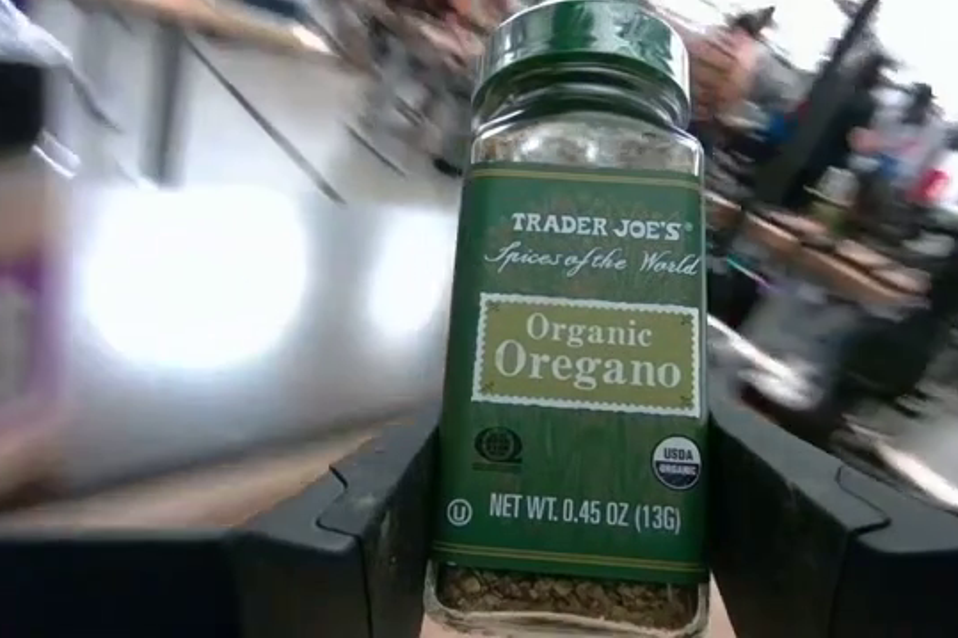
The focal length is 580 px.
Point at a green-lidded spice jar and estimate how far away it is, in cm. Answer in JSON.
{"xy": [567, 548], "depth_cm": 8.0}
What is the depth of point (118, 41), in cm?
292.3
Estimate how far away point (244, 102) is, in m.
3.455
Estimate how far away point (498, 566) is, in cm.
8.0
